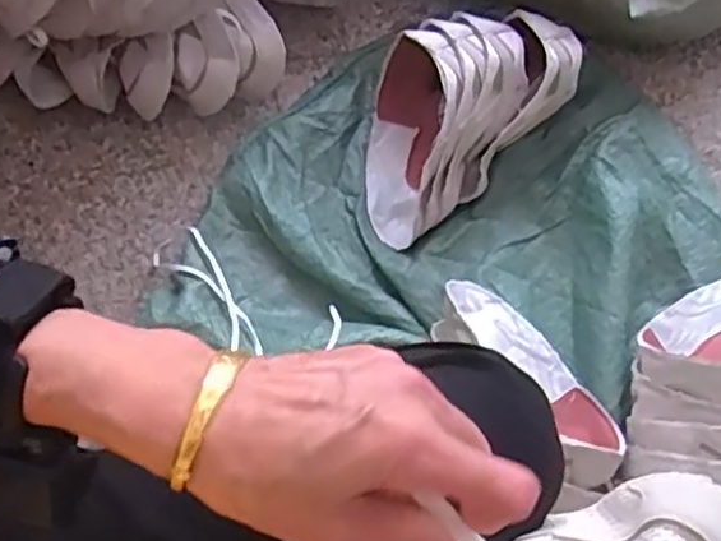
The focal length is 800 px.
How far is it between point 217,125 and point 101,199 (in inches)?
6.56

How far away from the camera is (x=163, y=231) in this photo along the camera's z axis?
92.7 centimetres

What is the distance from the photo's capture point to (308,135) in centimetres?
95.7

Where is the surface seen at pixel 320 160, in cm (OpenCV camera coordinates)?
(-4.7, -13.3, 95.8)

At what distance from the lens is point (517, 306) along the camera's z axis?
0.872 m

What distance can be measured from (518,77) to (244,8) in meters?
0.326

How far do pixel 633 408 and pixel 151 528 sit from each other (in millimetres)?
563

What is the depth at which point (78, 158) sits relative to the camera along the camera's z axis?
979mm

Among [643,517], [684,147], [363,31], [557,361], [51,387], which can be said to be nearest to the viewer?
[51,387]

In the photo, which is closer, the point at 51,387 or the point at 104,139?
the point at 51,387

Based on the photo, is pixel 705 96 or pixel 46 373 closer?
pixel 46 373

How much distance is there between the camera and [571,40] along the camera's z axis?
90.5 cm

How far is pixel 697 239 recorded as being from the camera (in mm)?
906

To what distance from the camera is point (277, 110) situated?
1011 millimetres

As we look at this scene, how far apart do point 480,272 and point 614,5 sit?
13.80 inches

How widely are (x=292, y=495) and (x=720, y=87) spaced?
96.4 cm

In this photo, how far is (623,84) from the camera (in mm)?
1031

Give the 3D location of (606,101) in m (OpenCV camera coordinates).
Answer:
(0.312, -0.214, 0.998)

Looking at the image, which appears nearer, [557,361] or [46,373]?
[46,373]

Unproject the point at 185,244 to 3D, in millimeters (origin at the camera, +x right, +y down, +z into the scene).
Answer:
(-191, -29, 881)

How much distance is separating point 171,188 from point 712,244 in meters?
0.638

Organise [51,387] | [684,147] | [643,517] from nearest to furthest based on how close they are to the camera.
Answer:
[51,387]
[643,517]
[684,147]

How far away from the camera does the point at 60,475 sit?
12.75 inches
